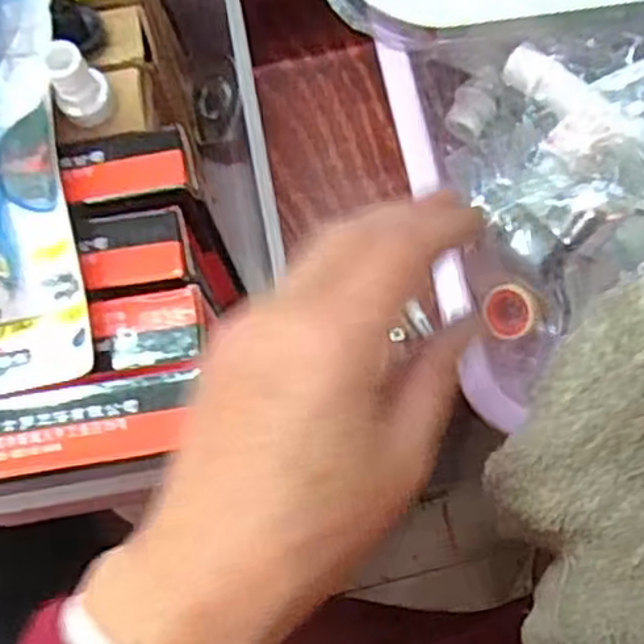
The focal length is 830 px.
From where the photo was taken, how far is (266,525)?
0.725ft

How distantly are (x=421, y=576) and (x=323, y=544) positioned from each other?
67.1cm

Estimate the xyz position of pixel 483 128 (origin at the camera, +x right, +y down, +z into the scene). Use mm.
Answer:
(83, -95, 435)

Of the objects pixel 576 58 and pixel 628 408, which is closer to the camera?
pixel 628 408

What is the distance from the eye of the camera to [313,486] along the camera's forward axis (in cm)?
22.2

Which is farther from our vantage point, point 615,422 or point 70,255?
point 70,255

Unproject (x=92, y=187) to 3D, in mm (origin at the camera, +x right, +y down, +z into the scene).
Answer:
(-92, -52, 357)

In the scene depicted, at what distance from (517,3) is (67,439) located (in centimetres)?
28.6

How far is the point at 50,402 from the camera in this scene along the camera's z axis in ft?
1.04

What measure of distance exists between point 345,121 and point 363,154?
0.075 feet

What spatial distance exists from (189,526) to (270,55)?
13.64 inches

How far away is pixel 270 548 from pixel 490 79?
0.983 feet

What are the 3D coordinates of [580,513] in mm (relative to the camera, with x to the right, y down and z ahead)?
(88, 66, 271)

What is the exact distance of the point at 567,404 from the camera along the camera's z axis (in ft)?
0.88

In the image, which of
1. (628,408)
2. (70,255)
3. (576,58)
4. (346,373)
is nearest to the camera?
(346,373)

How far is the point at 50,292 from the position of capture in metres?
0.33

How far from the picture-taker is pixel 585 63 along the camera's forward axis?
42.3 centimetres

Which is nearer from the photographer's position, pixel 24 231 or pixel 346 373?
pixel 346 373

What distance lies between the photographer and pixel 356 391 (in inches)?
8.78

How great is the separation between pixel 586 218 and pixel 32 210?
234 mm

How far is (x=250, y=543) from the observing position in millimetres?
220

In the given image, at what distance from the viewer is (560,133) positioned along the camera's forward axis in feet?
1.31

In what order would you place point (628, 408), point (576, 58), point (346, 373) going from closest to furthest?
point (346, 373) → point (628, 408) → point (576, 58)
